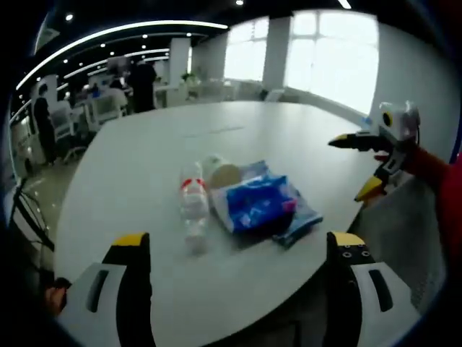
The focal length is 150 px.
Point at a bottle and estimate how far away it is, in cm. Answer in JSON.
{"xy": [195, 211], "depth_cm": 23.2}
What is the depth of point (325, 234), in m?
0.247
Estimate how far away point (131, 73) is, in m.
1.727
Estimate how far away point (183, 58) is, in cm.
419.3
